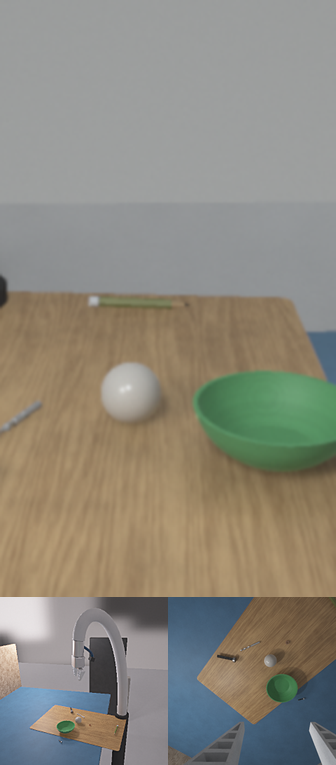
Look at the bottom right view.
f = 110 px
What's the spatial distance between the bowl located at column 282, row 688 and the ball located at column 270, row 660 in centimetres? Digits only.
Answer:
11.8
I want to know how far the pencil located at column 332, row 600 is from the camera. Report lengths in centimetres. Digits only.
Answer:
27.7
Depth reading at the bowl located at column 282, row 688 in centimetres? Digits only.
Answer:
39.7
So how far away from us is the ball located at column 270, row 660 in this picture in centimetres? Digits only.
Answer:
33.7
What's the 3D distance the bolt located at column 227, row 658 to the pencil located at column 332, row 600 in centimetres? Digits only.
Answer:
33.8
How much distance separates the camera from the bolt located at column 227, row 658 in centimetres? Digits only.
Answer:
39.2
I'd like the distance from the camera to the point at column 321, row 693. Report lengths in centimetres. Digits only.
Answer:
37.8
